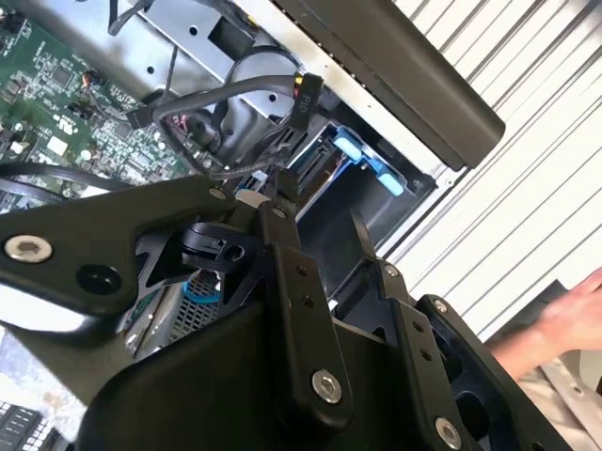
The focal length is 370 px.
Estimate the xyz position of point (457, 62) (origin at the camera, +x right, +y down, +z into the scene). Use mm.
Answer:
(145, -149, 338)

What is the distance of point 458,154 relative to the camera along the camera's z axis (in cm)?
19.3

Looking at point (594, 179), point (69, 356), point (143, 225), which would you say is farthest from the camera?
point (594, 179)

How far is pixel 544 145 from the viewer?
0.371m

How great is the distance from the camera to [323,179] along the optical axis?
0.694 feet

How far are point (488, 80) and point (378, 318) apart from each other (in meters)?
0.331

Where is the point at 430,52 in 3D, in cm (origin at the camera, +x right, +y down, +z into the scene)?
(6.3, -8.3, 17.8)

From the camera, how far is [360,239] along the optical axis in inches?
5.17

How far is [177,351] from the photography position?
0.211 ft

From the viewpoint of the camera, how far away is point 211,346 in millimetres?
69

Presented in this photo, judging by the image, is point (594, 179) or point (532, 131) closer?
point (532, 131)

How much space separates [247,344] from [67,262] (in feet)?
0.117

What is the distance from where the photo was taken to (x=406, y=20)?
0.571 feet

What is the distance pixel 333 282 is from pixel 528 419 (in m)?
0.067

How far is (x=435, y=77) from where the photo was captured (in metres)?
0.179

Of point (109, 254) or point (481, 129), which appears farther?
point (481, 129)

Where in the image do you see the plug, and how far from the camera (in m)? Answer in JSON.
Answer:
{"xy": [305, 101], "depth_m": 0.153}

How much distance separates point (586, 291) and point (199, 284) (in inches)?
23.06
